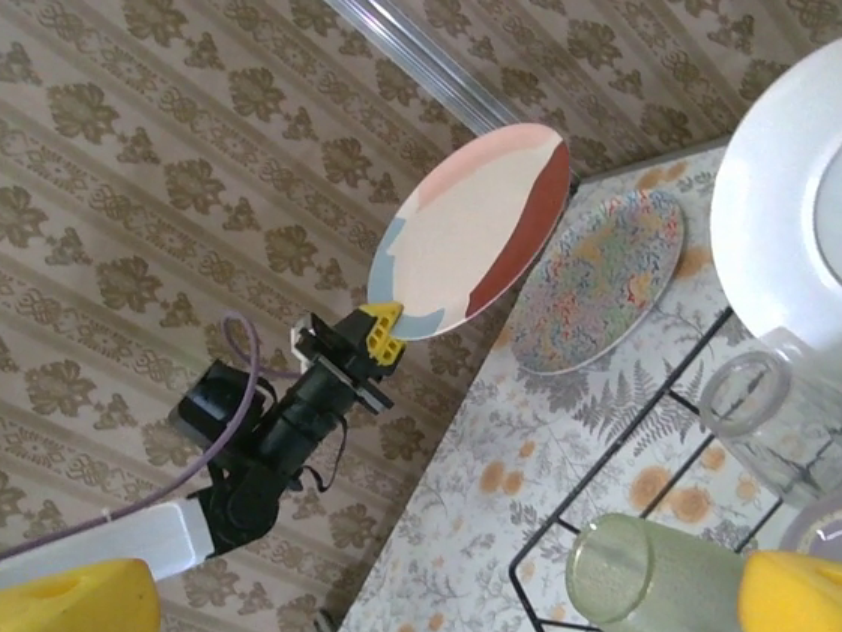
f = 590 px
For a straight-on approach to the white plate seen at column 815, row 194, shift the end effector 20.2 cm to the right and 2.1 cm up.
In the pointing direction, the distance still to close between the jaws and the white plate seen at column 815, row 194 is 24.9 cm.
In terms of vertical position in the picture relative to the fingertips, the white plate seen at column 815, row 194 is further up.
